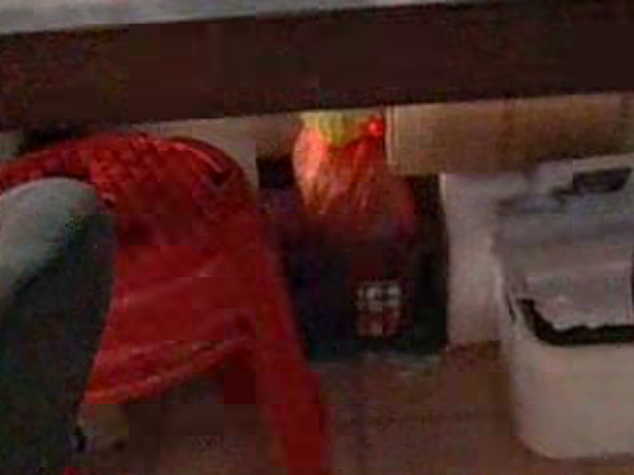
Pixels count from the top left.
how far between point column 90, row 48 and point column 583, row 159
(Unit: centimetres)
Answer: 65.1
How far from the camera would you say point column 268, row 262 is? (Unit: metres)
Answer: 0.721
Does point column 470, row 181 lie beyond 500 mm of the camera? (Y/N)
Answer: Y
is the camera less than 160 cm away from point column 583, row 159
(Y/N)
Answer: Y
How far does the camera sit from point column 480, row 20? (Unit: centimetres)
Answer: 43.3
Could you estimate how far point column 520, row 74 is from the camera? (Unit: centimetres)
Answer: 46.1
